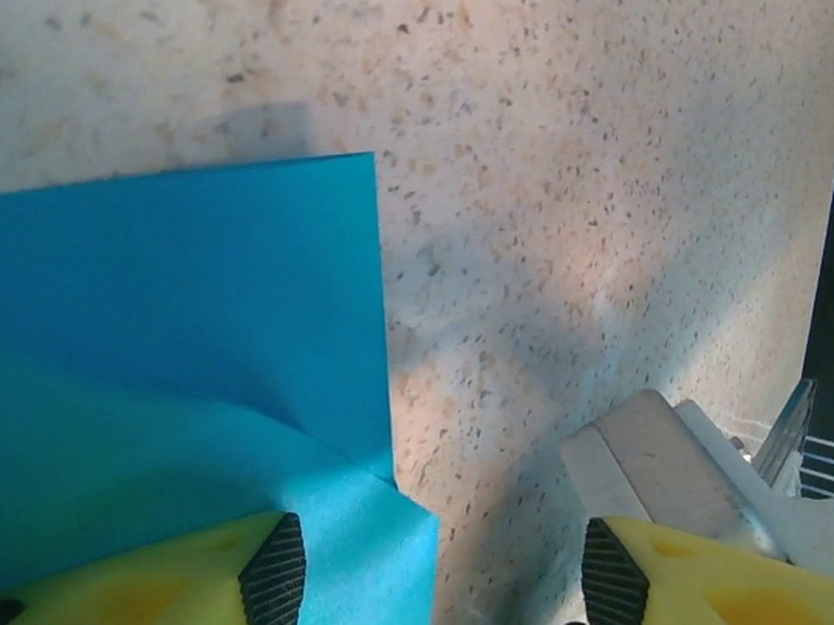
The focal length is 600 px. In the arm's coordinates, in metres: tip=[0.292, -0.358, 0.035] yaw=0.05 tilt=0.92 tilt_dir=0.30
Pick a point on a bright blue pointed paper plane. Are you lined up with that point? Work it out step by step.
Bright blue pointed paper plane: pixel (163, 344)
Spot straight below the gripper: (350, 495)
Gap right in the image ≈ -0.029 m
Gap up in the image ≈ 0.036 m
Image right, in the arm's axes = (cos(yaw), sin(yaw)) = (cos(0.05), sin(0.05)) = (0.999, 0.050)
Image up, in the arm's axes = (-sin(yaw), cos(yaw)) = (-0.050, 0.999)
Move = gap right × image right + gap up × image up = -0.029 × (0.999, 0.050) + 0.036 × (-0.050, 0.999) = (-0.031, 0.035) m
New position = tip + move = (0.292, -0.358) + (-0.031, 0.035) = (0.261, -0.323) m
Length of the move = √((-0.031)² + 0.035²) = 0.047 m
Lined up (within 0.02 m)? 0.047 ≥ 0.02, so no
